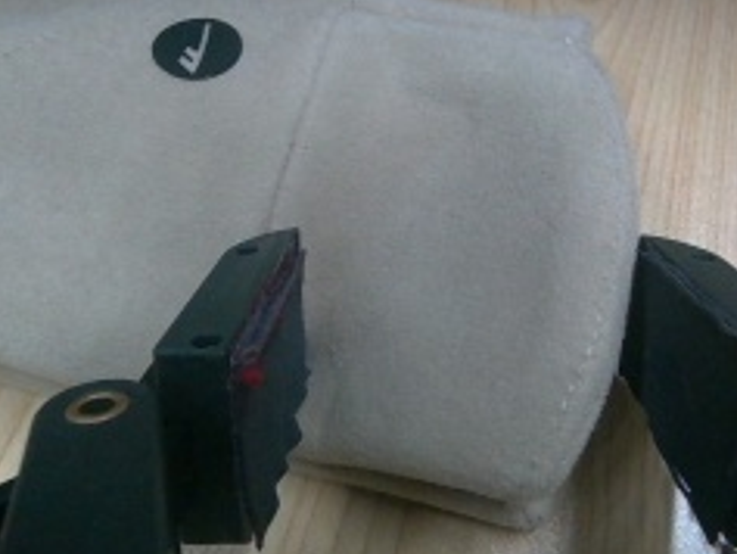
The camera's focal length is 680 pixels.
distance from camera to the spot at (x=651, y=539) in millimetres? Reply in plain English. Approximately 95 mm.
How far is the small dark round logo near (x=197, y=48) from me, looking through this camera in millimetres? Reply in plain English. Roughly 141 mm.
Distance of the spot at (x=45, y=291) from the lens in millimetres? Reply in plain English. Estimated at 109 mm.
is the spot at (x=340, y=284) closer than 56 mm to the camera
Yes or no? no
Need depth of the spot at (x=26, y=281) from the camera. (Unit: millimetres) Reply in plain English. It's 110 mm away.
